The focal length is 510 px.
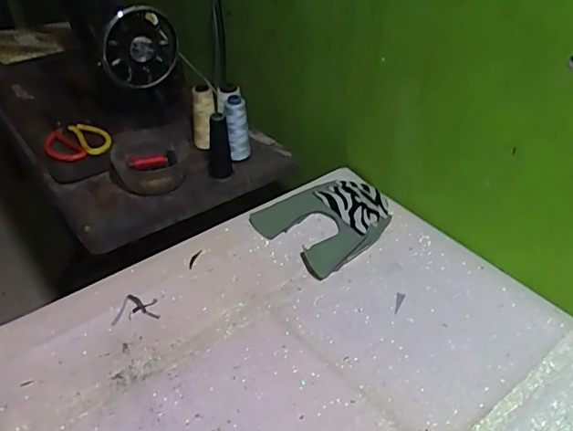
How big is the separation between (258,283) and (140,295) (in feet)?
0.488

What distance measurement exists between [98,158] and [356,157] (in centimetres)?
43.3

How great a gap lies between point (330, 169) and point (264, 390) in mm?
421

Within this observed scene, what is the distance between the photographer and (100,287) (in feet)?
2.155

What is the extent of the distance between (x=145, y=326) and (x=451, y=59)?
0.504m

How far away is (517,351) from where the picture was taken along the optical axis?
0.587m

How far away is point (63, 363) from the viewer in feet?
1.873

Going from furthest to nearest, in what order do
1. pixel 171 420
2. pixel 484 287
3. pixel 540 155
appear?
pixel 484 287 → pixel 540 155 → pixel 171 420

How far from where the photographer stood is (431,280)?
669 mm

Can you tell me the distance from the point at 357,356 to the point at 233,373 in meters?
0.142

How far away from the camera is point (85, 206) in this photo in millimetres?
794

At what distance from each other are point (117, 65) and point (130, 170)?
0.607 ft

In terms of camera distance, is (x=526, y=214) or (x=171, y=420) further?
(x=526, y=214)

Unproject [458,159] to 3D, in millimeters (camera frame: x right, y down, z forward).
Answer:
(233, -76, 689)

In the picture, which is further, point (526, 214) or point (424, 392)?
point (526, 214)

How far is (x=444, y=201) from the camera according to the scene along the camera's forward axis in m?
0.723

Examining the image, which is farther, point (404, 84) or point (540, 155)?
point (404, 84)

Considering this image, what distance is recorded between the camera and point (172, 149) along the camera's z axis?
33.77 inches

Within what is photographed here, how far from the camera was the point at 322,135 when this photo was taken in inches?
35.13

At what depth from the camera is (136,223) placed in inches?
30.10

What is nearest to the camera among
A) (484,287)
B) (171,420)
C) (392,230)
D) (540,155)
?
(171,420)

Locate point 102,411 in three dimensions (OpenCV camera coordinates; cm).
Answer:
(-19.2, 20.5, 53.3)

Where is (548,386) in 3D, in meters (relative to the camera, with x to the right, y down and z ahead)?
(0.286, 0.186, 0.555)
